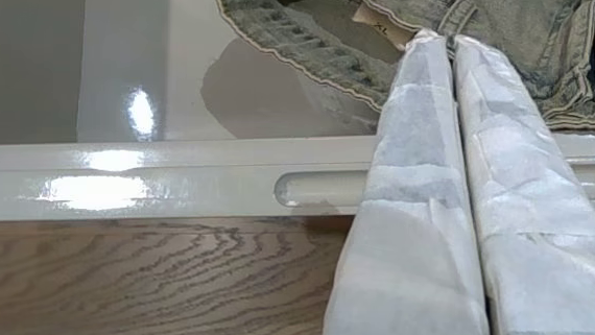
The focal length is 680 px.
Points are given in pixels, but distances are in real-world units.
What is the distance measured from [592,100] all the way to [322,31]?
0.455ft

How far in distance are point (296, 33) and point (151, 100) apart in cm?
16.7

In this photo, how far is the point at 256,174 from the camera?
29.7cm

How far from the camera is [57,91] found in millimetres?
463

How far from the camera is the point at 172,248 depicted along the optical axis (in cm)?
49.1

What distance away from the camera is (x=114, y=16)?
0.484 m

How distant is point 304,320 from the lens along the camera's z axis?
0.474 m

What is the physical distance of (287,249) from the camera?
0.478 meters

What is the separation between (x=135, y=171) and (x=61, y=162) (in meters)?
0.037

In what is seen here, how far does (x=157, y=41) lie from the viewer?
1.566ft

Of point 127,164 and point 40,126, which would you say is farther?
point 40,126

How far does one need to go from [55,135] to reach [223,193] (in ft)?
0.678

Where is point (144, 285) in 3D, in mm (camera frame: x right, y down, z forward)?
(-102, 79, 493)

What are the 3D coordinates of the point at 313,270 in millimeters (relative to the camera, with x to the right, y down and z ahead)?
(13, 69, 473)

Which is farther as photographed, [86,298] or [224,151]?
[86,298]

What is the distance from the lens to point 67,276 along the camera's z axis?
0.506 metres

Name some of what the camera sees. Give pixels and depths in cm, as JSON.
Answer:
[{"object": "slim notch", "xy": [319, 187], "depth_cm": 30.0}]
